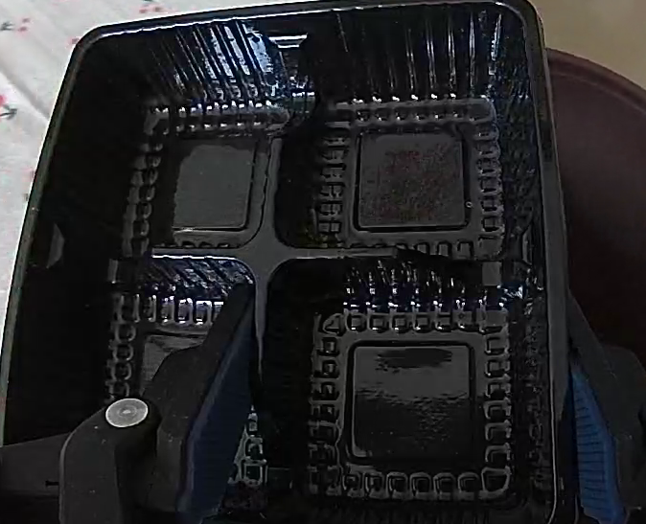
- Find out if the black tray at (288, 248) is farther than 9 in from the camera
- No
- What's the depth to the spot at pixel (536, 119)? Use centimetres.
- 10.1 cm
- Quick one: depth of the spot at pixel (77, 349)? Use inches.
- 4.7 in
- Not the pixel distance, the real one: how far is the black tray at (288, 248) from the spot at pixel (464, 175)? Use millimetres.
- 41 mm
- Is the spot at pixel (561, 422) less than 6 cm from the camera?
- No
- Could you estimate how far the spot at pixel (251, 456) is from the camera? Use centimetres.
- 10.4 cm
